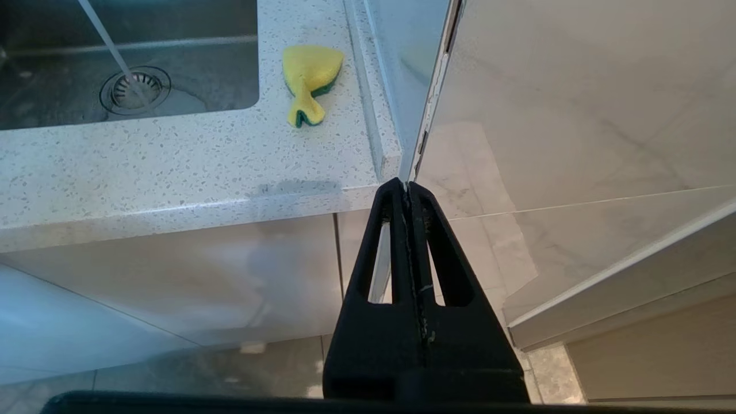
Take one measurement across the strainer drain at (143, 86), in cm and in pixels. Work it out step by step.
Real size ≈ 11.5 cm
Edges: (102, 105), (168, 76)
Size in pixels = √((168 − 102)² + (105 − 76)²) = 72 px
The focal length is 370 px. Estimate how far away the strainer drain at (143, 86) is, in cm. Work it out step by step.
Depth = focal length × real size ÷ size in pixels = 370 × 11.5 ÷ 72 = 59.1 cm
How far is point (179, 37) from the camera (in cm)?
68.3
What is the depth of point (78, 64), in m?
0.647
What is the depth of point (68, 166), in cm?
31.4
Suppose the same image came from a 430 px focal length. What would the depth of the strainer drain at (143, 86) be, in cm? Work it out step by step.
Depth = focal length × real size ÷ size in pixels = 430 × 11.5 ÷ 72 = 68.7 cm
